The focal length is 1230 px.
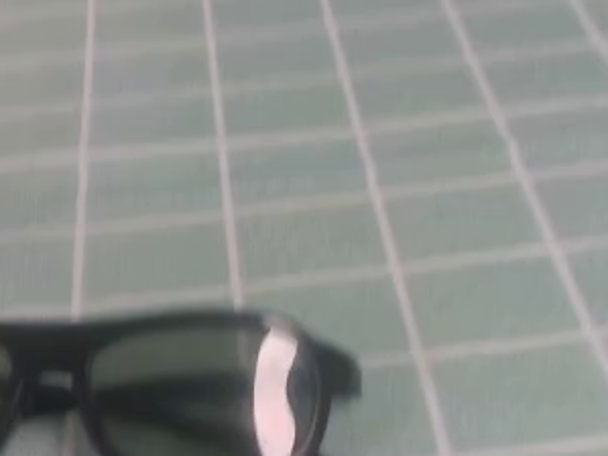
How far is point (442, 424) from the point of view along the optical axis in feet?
1.055

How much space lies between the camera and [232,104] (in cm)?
46.8

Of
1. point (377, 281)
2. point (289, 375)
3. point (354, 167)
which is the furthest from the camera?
point (354, 167)

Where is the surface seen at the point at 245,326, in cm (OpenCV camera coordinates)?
(-1.5, 2.4, 30.4)

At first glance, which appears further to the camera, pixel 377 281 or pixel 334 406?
pixel 377 281

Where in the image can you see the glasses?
[53, 371]

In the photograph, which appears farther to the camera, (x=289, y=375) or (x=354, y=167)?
(x=354, y=167)

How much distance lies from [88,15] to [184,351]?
0.877 feet

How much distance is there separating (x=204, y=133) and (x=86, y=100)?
5.2 centimetres

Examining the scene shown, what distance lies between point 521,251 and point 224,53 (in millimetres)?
171

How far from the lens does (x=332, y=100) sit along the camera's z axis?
46.6cm

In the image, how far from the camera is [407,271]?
14.83 inches

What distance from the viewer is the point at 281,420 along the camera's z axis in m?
0.295

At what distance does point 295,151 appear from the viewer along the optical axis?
438mm

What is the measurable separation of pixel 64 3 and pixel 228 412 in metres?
0.298

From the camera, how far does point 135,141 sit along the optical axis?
0.447 meters

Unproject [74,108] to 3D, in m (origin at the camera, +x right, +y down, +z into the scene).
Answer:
(-0.086, -0.044, 0.468)

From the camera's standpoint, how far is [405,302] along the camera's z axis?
36.5 centimetres
